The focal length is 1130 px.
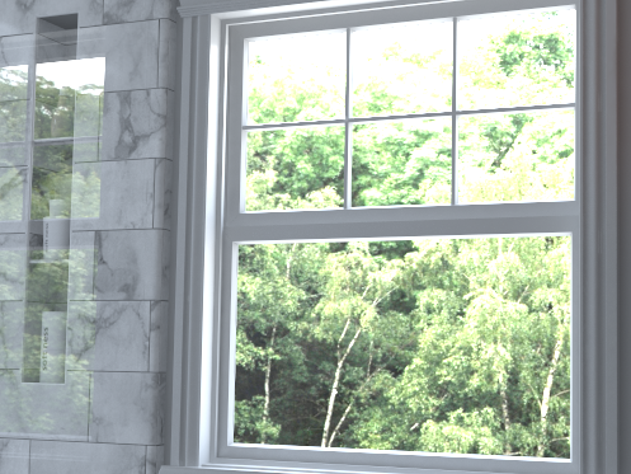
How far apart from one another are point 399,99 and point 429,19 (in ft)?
44.0

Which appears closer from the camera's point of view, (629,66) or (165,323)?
(629,66)

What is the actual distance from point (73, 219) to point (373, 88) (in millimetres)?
10643

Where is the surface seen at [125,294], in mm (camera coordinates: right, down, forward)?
(-937, 283, 5610)

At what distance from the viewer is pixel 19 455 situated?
4825 millimetres

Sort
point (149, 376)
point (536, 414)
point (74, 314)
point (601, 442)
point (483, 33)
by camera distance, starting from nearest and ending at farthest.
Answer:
point (601, 442), point (149, 376), point (74, 314), point (536, 414), point (483, 33)

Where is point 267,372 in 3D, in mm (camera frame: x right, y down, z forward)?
(-632, 1795, 14871)

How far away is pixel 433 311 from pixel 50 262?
9791 millimetres

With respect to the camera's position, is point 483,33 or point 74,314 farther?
point 483,33

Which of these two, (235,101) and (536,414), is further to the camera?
(536,414)

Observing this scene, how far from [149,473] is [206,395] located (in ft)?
0.70

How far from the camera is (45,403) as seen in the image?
16.5 feet

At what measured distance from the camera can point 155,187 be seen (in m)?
2.59

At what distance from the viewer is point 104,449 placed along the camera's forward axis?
5.11 metres

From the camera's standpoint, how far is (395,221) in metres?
2.42

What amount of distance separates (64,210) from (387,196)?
9997mm

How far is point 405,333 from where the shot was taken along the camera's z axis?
14.8m

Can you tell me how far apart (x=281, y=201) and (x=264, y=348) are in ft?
6.81

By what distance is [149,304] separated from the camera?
8.41 ft

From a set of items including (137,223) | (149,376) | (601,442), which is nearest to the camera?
(601,442)

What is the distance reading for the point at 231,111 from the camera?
8.70 ft

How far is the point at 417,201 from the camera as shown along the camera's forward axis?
50.2 feet

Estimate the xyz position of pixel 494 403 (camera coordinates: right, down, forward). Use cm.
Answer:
(229, 213, 1428)
